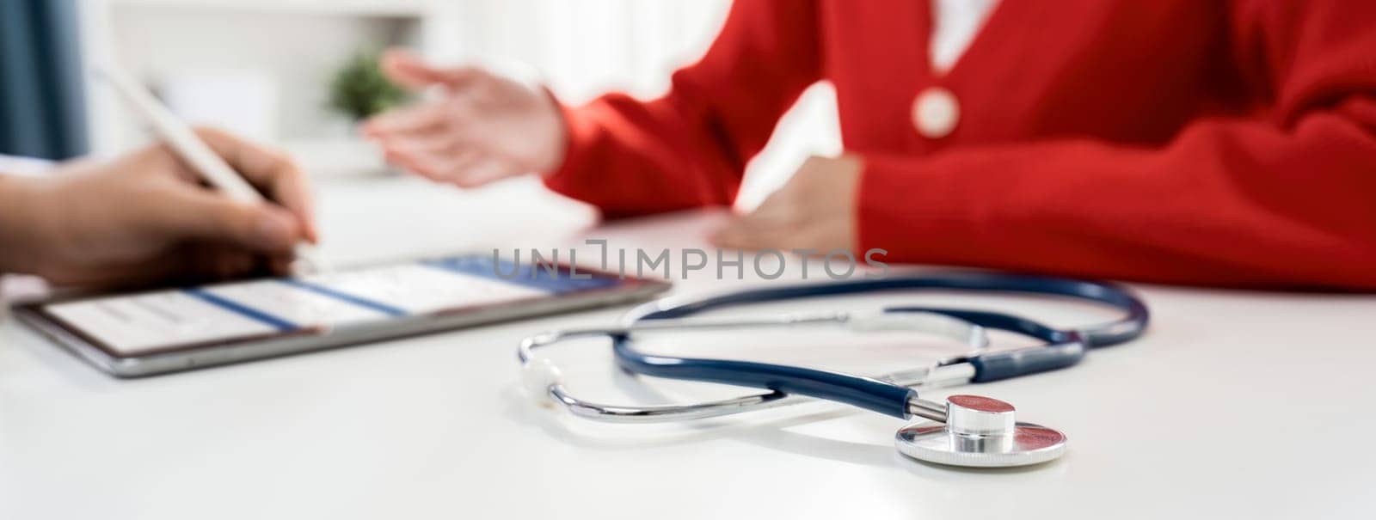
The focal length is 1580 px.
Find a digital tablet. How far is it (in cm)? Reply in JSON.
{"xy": [318, 309], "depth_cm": 60.5}
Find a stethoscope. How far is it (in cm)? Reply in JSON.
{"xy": [875, 394], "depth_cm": 44.0}
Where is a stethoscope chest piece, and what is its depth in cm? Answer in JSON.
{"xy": [980, 437], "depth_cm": 42.2}
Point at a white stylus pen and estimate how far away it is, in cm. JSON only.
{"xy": [199, 155], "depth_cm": 73.6}
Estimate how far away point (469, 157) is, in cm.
94.9
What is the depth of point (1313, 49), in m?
0.71
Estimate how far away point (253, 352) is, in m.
0.55
